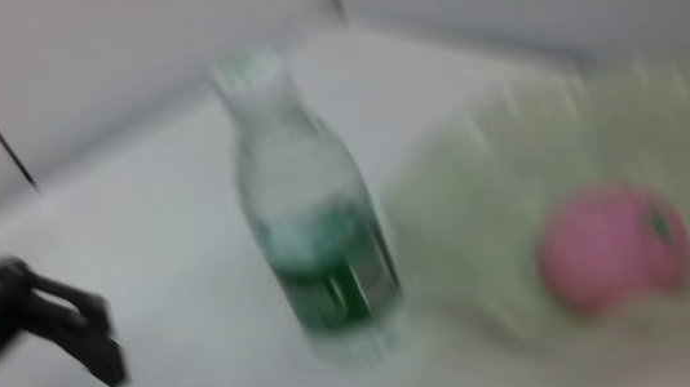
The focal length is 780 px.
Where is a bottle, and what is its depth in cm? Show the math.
Pixel: (317, 214)
Opposite edges: (239, 55), (363, 327)
Size in the image = √((363 − 239)² + (327 − 55)²) = 299 px
True size ≈ 14.6 cm
Depth = focal length × true size ÷ size in the image = 780 × 14.6 ÷ 299 = 38.1 cm
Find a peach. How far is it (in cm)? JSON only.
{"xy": [613, 247], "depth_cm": 34.4}
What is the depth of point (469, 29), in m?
0.656
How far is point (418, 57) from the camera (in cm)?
66.6
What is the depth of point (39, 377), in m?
0.509
